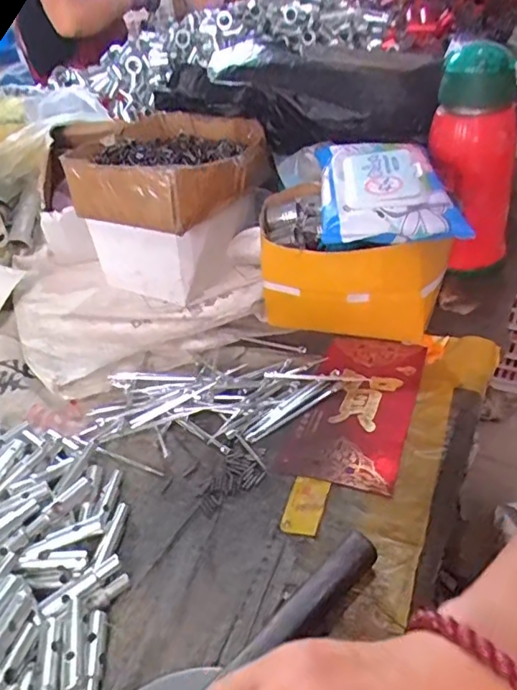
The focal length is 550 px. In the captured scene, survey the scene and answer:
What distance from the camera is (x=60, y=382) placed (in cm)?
48.5

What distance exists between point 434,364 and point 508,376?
36.96 inches

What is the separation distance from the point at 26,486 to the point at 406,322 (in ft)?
1.101

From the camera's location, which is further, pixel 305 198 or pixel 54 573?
pixel 305 198

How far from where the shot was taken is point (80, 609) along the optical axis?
0.316 m

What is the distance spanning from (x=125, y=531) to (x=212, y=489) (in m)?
0.065

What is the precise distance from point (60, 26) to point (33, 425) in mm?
1346

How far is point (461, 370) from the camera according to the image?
45.8 centimetres

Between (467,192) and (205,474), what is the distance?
0.377 m

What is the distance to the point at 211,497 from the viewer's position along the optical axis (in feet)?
1.257

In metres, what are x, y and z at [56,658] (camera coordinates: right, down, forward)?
(-0.108, 0.167, 0.291)

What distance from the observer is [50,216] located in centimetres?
60.7

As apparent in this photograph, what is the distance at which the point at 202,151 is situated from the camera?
61.0 centimetres

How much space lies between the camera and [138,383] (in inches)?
18.59

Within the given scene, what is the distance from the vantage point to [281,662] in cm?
21.7

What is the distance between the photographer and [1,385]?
0.503m

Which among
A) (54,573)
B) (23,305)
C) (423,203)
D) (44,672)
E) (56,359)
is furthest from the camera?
(23,305)

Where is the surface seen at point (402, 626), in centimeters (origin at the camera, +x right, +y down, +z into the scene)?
(7.9, 15.4, 29.9)

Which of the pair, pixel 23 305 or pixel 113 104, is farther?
pixel 113 104

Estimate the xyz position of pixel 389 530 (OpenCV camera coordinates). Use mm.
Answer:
(84, 118, 348)

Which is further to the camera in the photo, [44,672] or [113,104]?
[113,104]

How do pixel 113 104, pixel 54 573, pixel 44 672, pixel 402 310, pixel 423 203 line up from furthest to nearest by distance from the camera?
1. pixel 113 104
2. pixel 402 310
3. pixel 423 203
4. pixel 54 573
5. pixel 44 672

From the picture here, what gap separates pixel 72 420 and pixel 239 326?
0.186m
